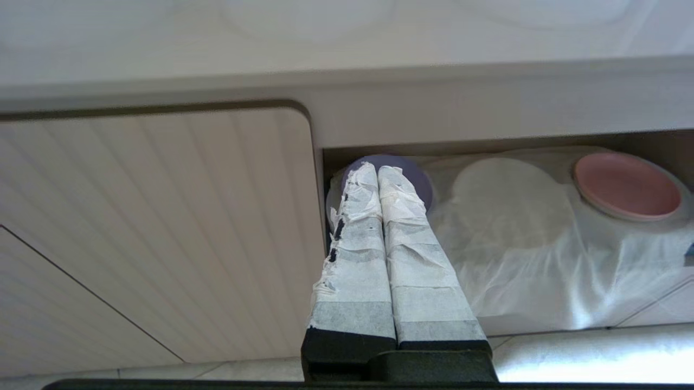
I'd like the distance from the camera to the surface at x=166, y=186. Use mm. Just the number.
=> 409
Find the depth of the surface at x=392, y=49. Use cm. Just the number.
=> 32.6
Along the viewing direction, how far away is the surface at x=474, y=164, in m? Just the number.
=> 0.822
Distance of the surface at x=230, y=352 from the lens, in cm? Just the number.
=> 88.7
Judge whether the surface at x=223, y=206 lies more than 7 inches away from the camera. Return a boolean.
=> true
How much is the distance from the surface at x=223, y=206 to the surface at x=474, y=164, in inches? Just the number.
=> 23.6
